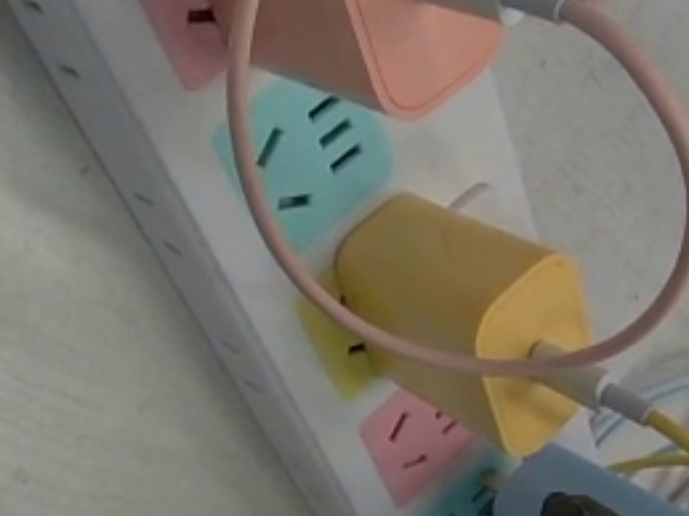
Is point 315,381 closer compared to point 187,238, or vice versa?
point 187,238

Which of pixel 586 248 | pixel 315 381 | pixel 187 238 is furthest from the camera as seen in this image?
pixel 586 248

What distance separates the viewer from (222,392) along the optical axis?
0.828ft

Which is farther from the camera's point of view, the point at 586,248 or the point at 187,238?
the point at 586,248

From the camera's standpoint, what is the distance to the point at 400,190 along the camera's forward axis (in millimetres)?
227

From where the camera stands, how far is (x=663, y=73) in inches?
12.56

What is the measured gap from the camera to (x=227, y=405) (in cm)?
25.5

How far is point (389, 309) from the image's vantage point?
0.693 feet

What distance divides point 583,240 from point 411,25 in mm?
176

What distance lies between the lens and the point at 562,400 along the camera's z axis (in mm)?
213

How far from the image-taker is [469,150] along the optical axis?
23.6 centimetres

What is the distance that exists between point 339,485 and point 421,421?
0.086ft

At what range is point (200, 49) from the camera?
0.187 m

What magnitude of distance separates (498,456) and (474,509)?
16 mm

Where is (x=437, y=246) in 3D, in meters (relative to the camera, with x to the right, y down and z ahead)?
(0.018, -0.002, 0.207)

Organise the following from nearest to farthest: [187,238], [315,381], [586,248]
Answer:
[187,238] < [315,381] < [586,248]

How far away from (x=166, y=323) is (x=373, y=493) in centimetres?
6.6

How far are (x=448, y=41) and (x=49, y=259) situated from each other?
3.77 inches

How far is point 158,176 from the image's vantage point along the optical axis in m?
0.194

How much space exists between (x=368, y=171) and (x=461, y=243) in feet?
0.089

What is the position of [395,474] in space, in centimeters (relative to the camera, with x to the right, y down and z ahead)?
(1.3, 5.4, 25.5)

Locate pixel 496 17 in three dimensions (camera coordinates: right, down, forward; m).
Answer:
(0.021, -0.032, 0.149)
